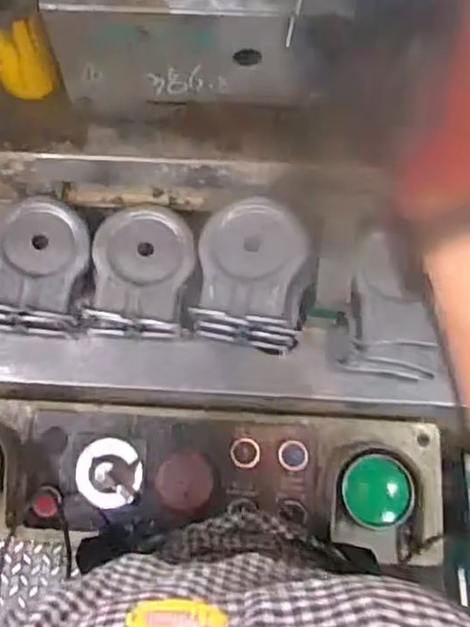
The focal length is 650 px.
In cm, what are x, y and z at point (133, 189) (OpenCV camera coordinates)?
(-10.7, -13.1, 67.4)

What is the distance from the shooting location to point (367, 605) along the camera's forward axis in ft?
1.020

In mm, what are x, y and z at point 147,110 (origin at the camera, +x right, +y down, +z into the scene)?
(-77, -179, 561)

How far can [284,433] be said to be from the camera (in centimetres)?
70.8

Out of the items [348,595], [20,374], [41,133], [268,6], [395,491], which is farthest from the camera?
[395,491]

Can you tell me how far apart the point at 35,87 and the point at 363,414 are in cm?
45.6

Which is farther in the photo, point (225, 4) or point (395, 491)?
point (395, 491)

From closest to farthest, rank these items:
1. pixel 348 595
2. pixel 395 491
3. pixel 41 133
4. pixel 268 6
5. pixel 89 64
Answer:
pixel 348 595
pixel 268 6
pixel 89 64
pixel 41 133
pixel 395 491

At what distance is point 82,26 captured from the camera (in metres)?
0.474

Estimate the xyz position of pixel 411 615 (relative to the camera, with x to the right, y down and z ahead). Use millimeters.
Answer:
(78, 135, 305)

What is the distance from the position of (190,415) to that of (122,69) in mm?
359

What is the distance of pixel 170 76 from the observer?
1.718 feet

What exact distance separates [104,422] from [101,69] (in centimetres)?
36.7

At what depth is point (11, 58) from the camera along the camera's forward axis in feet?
1.742

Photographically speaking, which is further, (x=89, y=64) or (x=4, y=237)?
(x=4, y=237)

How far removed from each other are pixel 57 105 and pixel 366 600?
46.4 cm

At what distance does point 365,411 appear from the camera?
695 millimetres

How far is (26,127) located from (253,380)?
34.1 centimetres

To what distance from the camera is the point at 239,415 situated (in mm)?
706

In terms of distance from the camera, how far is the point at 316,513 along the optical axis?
67.8 centimetres

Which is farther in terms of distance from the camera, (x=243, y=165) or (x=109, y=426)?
(x=109, y=426)

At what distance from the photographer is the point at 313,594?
33.3 cm

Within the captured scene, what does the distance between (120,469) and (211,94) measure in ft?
1.281
